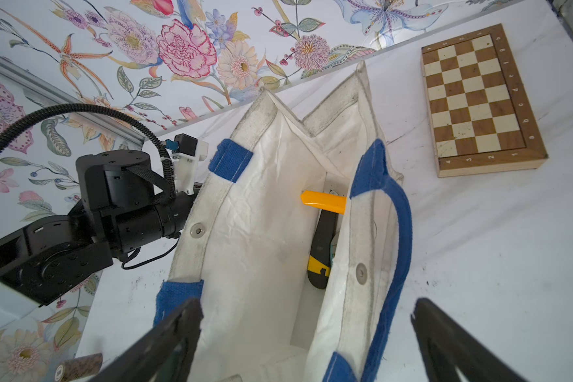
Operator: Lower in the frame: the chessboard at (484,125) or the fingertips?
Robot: the fingertips
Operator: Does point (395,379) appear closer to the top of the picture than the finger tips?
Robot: no
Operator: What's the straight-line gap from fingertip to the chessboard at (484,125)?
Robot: 37.7 cm
